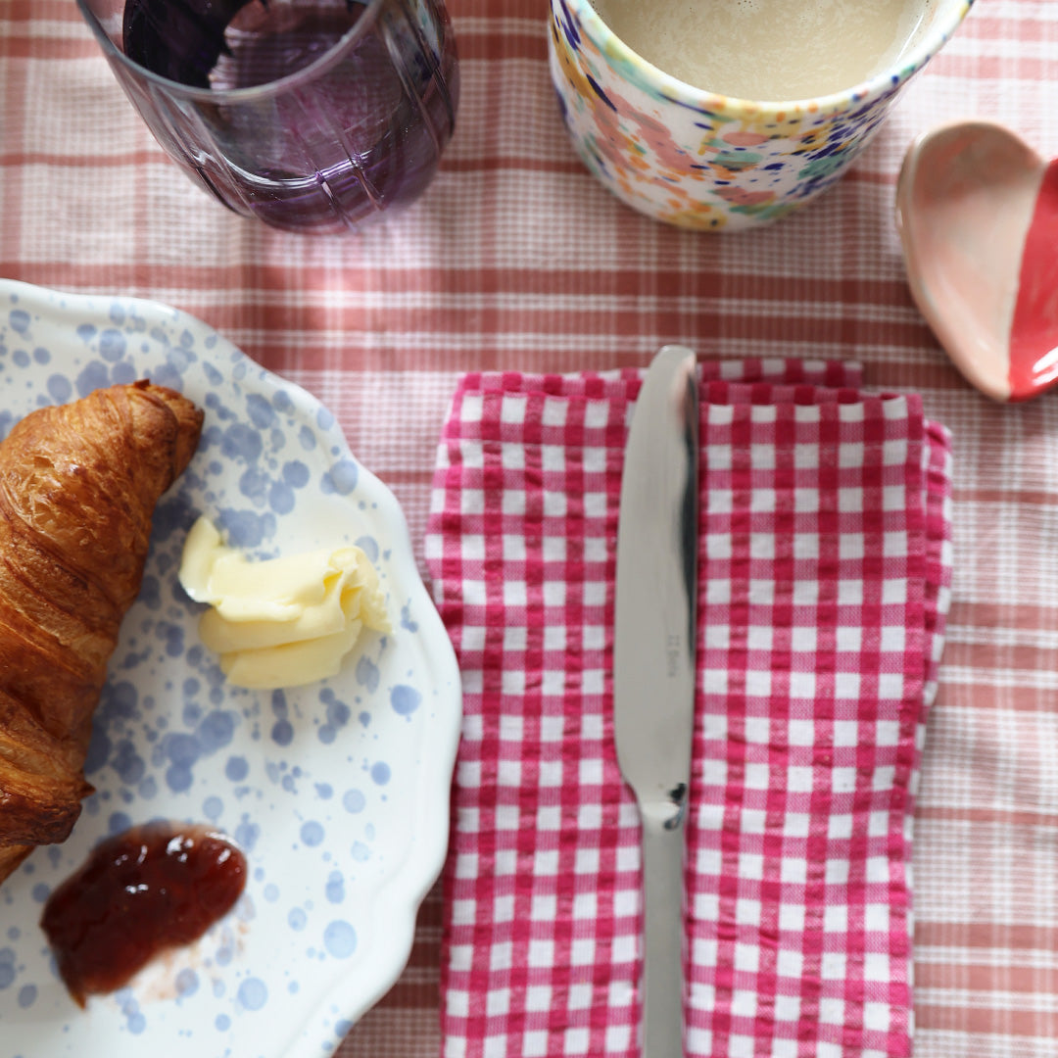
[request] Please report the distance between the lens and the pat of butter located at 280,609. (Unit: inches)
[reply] 13.1 inches
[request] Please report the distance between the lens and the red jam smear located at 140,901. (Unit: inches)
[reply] 13.7 inches
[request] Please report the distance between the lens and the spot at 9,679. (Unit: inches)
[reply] 12.7 inches
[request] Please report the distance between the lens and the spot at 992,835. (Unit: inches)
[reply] 14.3 inches
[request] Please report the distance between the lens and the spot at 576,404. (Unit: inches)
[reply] 13.9 inches
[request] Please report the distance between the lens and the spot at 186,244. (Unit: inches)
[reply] 14.4 inches
